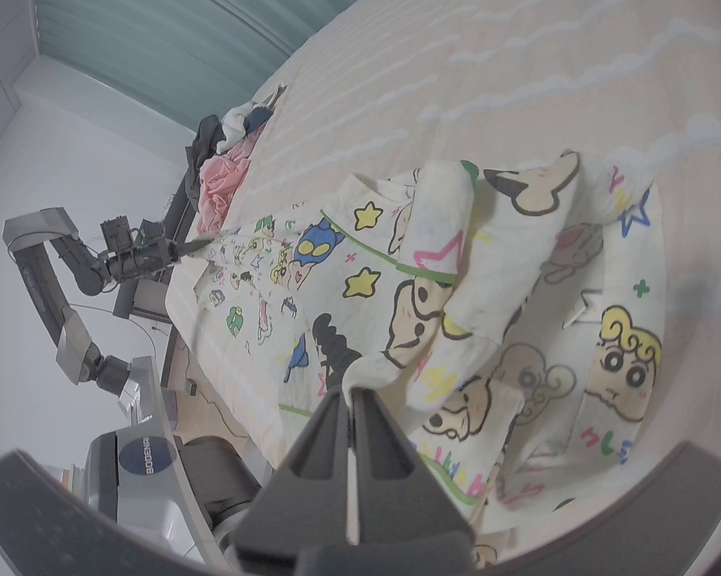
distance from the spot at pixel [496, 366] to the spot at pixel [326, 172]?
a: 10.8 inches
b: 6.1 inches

a: 10.8 inches

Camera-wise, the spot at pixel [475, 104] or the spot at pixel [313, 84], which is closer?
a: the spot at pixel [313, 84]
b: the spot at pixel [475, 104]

b: the spot at pixel [475, 104]

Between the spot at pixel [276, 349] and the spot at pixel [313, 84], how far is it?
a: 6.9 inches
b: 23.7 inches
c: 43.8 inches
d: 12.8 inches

b: 23.7 inches

